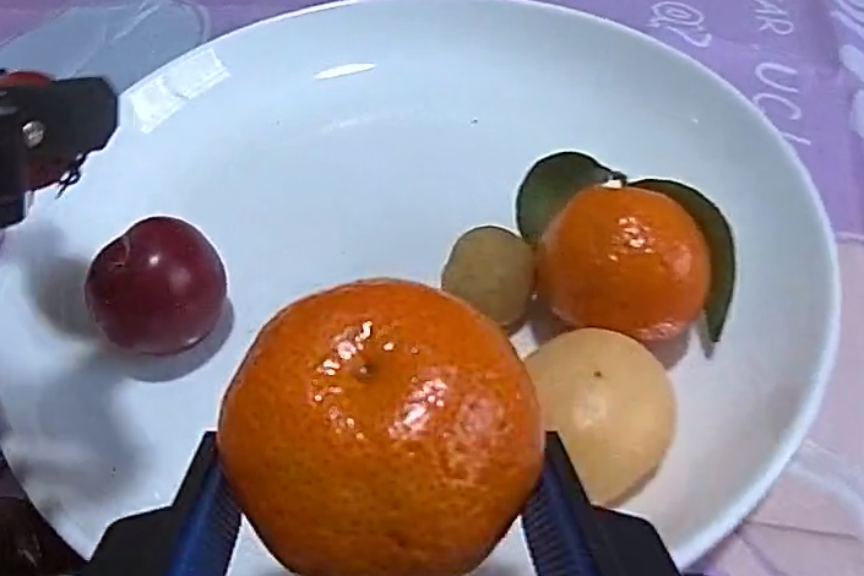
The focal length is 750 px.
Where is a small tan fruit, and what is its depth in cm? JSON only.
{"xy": [489, 270], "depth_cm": 20.5}
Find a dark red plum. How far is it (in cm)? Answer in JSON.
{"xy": [155, 284], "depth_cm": 20.0}
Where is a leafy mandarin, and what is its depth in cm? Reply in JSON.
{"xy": [624, 264], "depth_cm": 18.0}
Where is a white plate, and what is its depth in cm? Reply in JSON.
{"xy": [391, 98], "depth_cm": 29.8}
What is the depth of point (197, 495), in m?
0.095
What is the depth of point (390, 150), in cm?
28.2
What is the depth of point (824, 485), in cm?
17.6
